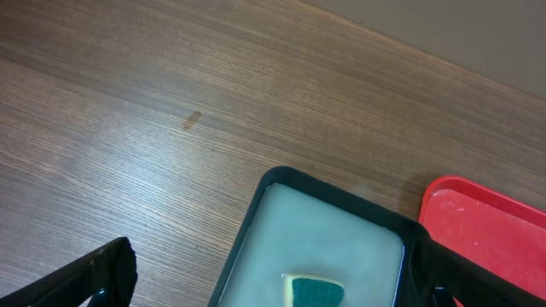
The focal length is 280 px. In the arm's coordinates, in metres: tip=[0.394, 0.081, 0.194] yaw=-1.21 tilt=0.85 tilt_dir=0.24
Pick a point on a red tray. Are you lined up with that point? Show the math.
Red tray: pixel (479, 222)
Going straight down, the gripper lands at: (245, 260)
Error right in the image ≈ 0.283 m
Error up in the image ≈ 0.044 m
Image right, in the arm's axes = (cos(yaw), sin(yaw)) = (cos(-1.21), sin(-1.21)) = (0.353, -0.936)
Image up, in the arm's axes = (-sin(yaw), cos(yaw)) = (0.936, 0.353)
Move = error right × image right + error up × image up = 0.283 × (0.353, -0.936) + 0.044 × (0.936, 0.353) = (0.141, -0.249) m
Goal = tip + move = (0.394, 0.081) + (0.141, -0.249) = (0.535, -0.168) m
Distance to move = √(0.141² + (-0.249)²) = 0.286 m
Lined up (within 0.02 m)? 0.286 ≥ 0.02, so no
